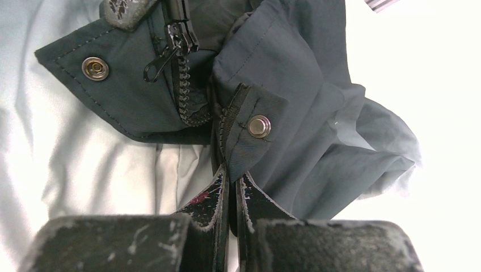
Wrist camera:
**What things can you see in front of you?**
I can see a dark garment with a zipper and metal snaps, lying on a white surface, and my gripper at the bottom.

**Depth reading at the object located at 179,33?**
91 mm

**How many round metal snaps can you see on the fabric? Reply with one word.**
Two

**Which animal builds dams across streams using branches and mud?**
The beaver

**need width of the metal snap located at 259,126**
10 mm

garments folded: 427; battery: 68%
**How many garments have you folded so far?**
I have folded 427 garments so far.

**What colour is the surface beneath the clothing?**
White

